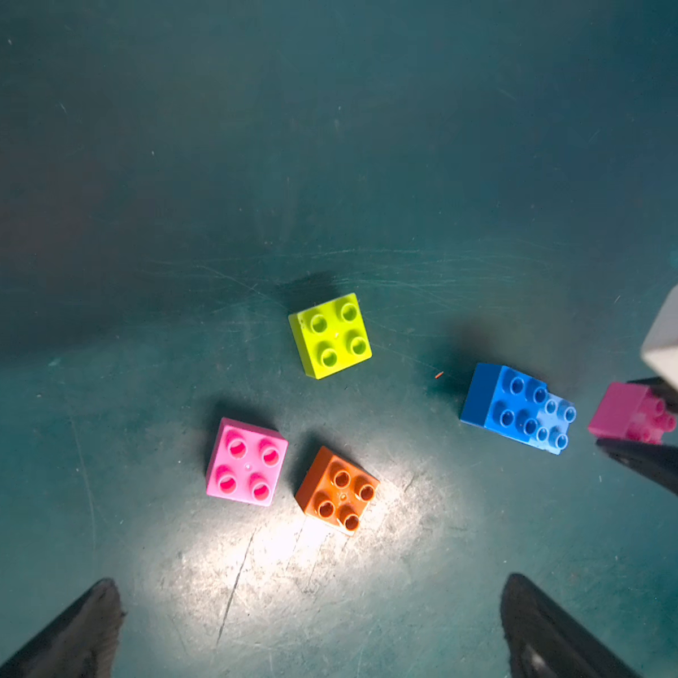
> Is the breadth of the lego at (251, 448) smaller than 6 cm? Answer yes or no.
Yes.
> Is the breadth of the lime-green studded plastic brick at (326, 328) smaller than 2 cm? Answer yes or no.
No.
